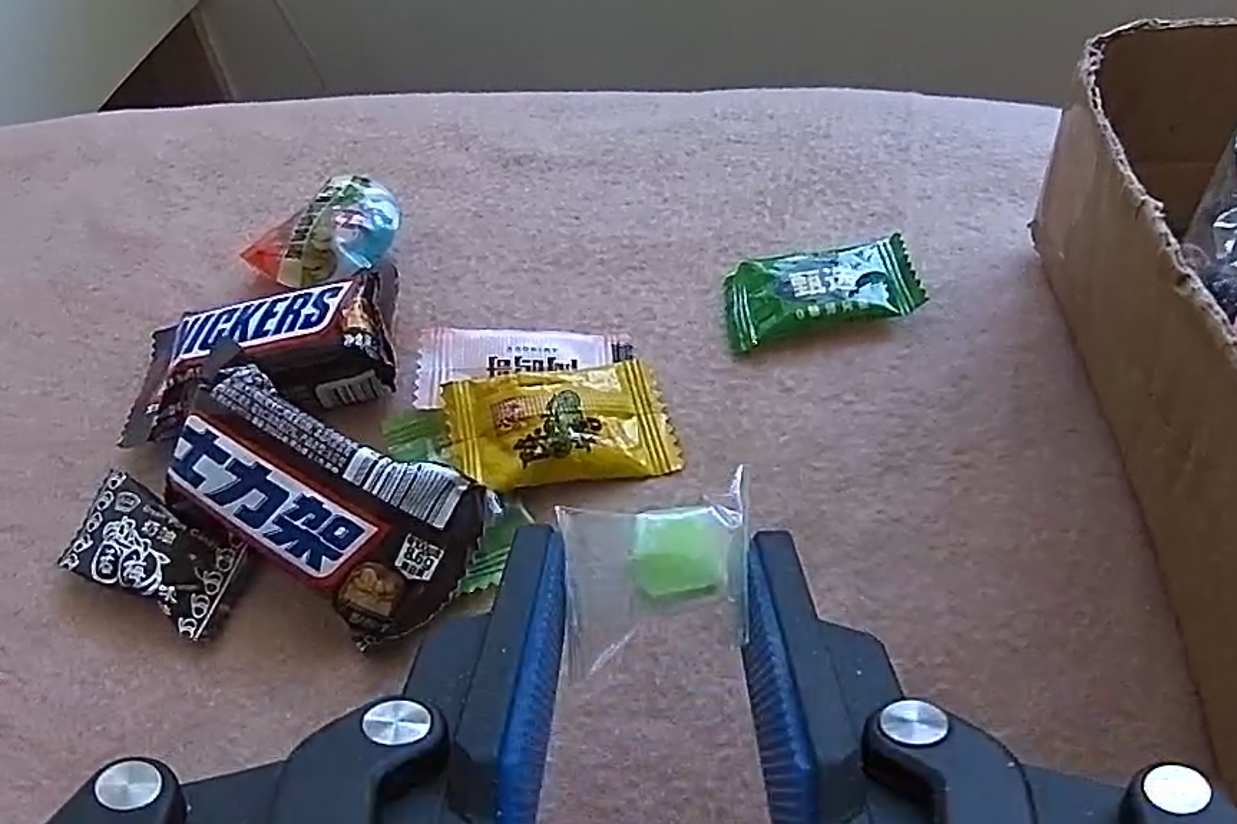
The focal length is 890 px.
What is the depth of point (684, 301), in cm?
21.3
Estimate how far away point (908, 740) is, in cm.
7.4
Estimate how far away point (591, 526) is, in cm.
12.2
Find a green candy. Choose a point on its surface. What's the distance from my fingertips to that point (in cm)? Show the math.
Where the fingertips would meet: at (649, 575), depth ≈ 12.9 cm
Green candy: at (783, 297), depth ≈ 20.2 cm
Forward = object depth − fingertip depth = 20.2 − 12.9 = 7.3 cm
Right of the fingertips ≈ 3.2 cm
Down from the fingertips ≈ -4.4 cm
Total distance = √(forward² + right² + down²) = √(7.3² + 3.2² + (-4.4)²) = 9.1 cm
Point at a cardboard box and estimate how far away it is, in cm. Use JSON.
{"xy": [1166, 374], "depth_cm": 13.3}
